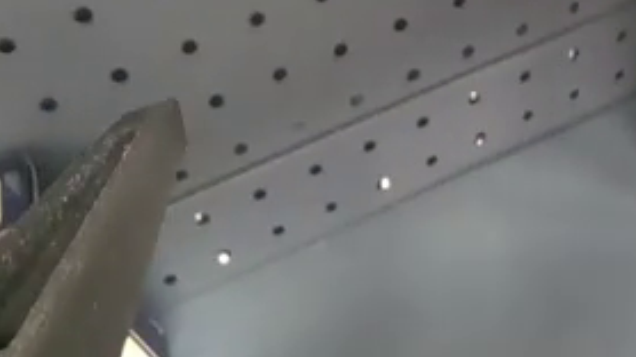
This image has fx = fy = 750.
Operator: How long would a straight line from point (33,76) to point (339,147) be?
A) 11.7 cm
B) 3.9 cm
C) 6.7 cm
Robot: A) 11.7 cm
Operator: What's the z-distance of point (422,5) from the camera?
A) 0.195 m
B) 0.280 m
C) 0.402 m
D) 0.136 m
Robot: B) 0.280 m
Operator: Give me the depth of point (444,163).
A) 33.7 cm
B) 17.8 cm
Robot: A) 33.7 cm
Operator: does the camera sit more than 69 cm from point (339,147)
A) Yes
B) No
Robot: B) No
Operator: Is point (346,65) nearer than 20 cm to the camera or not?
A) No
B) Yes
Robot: A) No
